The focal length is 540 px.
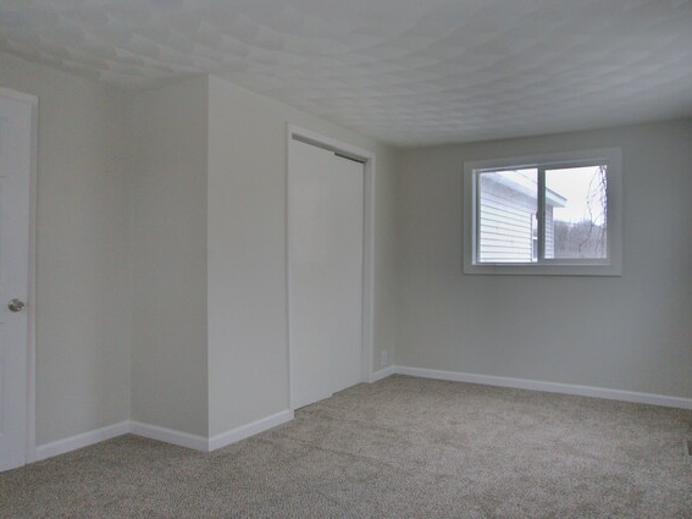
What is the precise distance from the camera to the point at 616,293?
444 cm

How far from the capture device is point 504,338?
4933 mm

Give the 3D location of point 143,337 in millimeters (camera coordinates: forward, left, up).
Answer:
(3602, 1339, -516)

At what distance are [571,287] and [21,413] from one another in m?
4.10

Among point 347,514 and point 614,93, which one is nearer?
point 347,514

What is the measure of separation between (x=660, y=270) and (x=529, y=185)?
1.30 meters

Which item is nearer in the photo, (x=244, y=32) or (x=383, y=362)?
(x=244, y=32)

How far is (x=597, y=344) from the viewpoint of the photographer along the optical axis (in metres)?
4.52

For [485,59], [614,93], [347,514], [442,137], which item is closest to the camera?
[347,514]

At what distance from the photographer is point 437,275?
5270 mm

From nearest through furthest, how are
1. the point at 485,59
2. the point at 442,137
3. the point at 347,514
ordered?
1. the point at 347,514
2. the point at 485,59
3. the point at 442,137

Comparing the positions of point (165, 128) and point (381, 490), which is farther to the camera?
point (165, 128)

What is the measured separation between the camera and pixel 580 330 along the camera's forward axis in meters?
4.60

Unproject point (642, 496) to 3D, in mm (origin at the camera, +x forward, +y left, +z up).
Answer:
(2655, -1449, -1157)

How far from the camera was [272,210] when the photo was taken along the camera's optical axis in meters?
3.79

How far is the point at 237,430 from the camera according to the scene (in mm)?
3467

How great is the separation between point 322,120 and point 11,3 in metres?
2.34

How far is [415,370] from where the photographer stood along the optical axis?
5.38 metres

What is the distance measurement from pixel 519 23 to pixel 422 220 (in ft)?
9.47

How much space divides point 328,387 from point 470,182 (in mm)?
2290

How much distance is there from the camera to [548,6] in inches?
94.3

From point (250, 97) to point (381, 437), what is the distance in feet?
7.84

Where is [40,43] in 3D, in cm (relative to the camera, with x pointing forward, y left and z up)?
(282, 158, 112)
